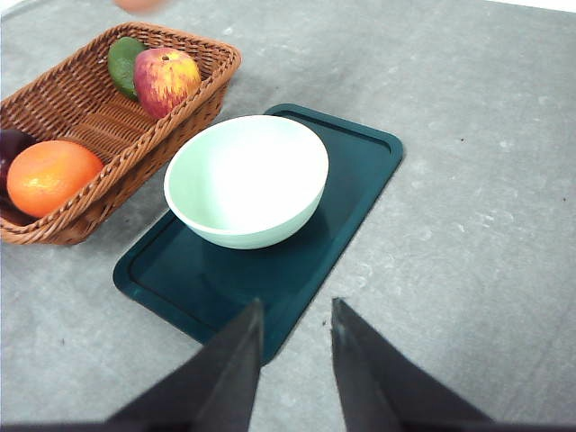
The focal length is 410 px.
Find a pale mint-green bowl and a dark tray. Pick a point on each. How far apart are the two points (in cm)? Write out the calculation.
Pale mint-green bowl: at (245, 184), depth ≈ 37.1 cm
Dark tray: at (194, 283), depth ≈ 33.9 cm
Gap in the image plane ≈ 9.3 cm
Depth gap = 37.1 - 33.9 = 3.2 cm
Straight-line distance = √(gap in the image plane² + depth gap²) = √(9.3² + 3.2²) = 9.8 cm
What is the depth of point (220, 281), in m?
0.34
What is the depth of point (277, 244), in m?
0.35
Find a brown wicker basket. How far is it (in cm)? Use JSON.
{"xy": [73, 103], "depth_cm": 47.3}
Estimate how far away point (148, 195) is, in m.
0.41
